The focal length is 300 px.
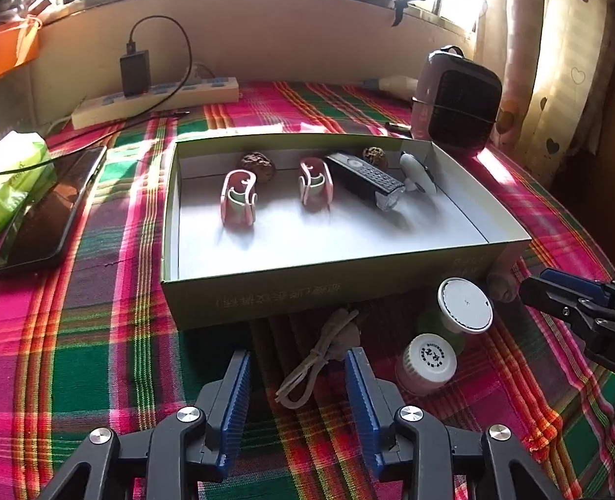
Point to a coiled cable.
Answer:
(317, 358)

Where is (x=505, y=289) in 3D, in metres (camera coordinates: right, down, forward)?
(0.132, 0.023, 0.168)

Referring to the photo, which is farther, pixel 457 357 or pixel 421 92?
pixel 421 92

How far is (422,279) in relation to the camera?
163 mm

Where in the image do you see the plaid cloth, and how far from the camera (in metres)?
[78, 363], 0.113 metres

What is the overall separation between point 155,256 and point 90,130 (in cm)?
30.2

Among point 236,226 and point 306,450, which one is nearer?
point 306,450

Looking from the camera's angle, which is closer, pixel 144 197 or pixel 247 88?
pixel 144 197

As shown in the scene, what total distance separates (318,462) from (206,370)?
6.5 centimetres

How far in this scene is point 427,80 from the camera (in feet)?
0.985

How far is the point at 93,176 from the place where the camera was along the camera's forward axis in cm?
21.4

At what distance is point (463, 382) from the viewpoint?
136mm

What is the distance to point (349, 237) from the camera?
202mm

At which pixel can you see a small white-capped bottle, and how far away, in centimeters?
(428, 363), 12.3 centimeters

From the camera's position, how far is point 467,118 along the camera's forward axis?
31.7 centimetres

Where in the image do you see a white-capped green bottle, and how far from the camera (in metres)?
(464, 307), 0.133 metres

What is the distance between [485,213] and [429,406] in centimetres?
17.2

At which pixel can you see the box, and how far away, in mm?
(347,285), 145 mm

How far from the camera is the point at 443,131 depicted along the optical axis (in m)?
0.332

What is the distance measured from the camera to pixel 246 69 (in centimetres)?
47.8

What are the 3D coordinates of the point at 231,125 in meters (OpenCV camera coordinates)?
(-0.086, -0.145, 0.320)

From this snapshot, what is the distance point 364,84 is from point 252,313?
54.4 cm

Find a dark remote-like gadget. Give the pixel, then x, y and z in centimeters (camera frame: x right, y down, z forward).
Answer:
(364,182), at (4.3, -5.1, 22.1)
